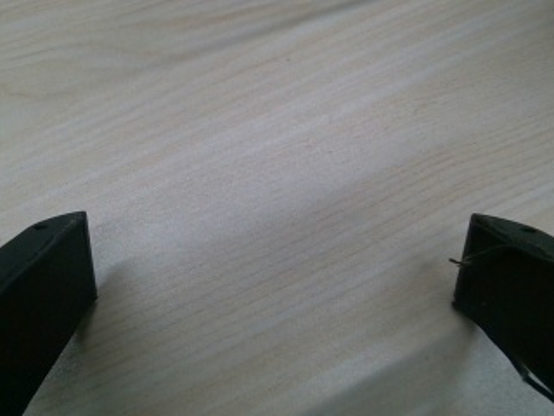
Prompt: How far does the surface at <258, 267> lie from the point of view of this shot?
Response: Roughly 10.2cm

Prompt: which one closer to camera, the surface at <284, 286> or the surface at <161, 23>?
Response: The surface at <284, 286>

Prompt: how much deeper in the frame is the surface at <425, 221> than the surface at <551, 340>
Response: Roughly 4.3cm

